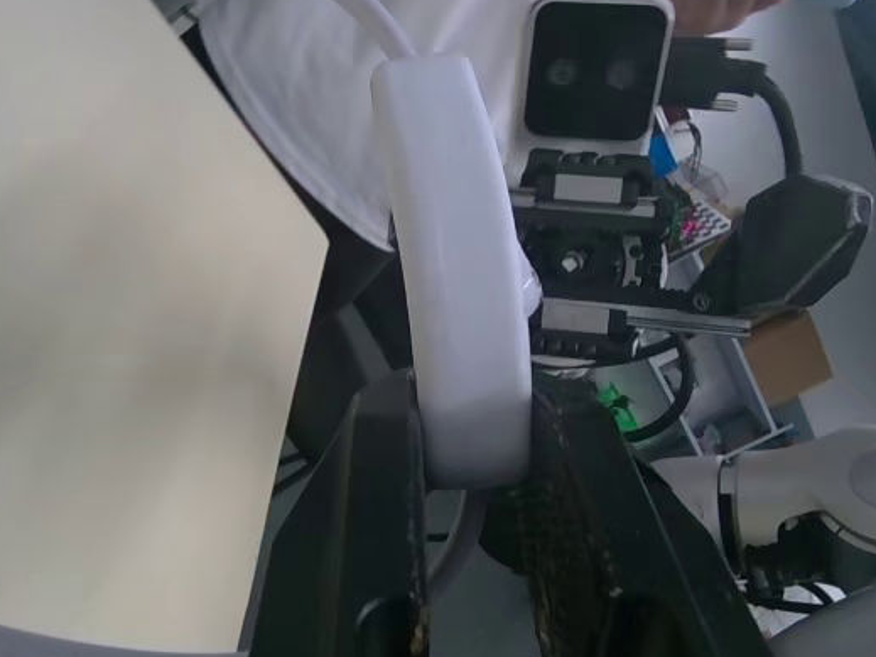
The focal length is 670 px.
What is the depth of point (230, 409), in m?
0.415
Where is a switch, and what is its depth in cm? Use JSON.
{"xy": [449, 311], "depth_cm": 8.3}
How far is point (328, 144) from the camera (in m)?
0.713
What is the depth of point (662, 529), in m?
0.065
